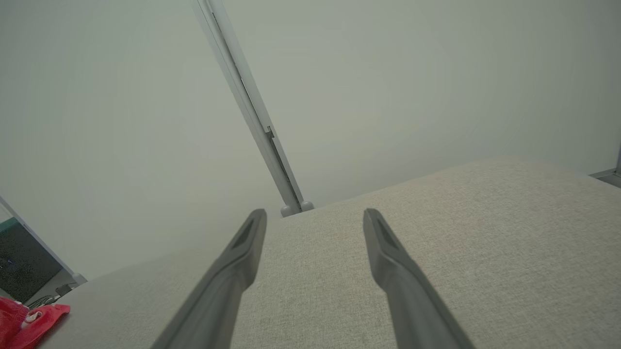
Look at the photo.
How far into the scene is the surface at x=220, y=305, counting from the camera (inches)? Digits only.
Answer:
2.5
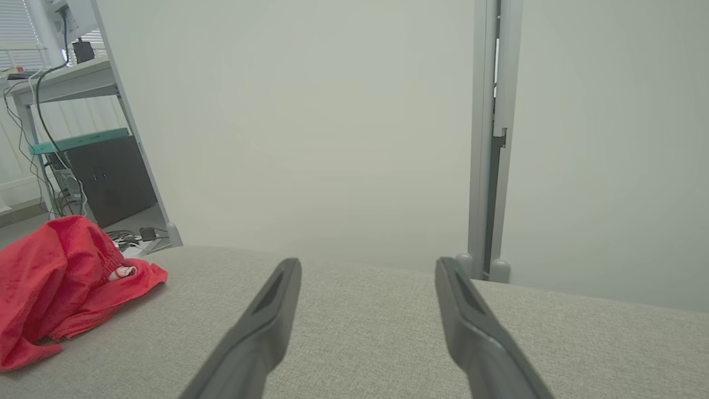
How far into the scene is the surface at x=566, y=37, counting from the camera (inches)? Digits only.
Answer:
20.4
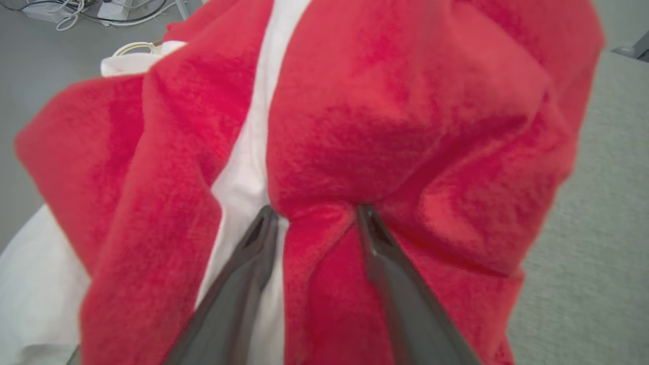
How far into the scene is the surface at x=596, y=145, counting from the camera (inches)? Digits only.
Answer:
5.8
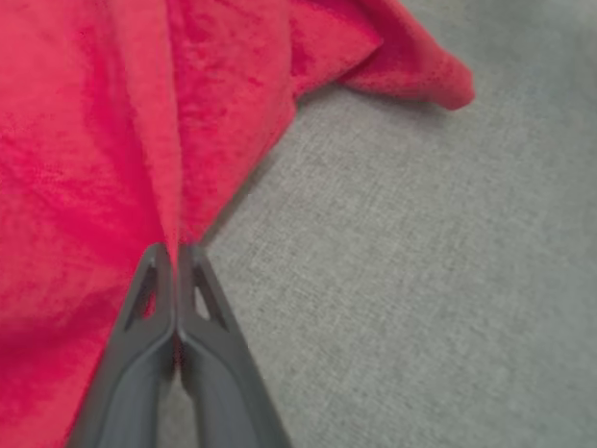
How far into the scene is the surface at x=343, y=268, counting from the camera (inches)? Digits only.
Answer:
5.8
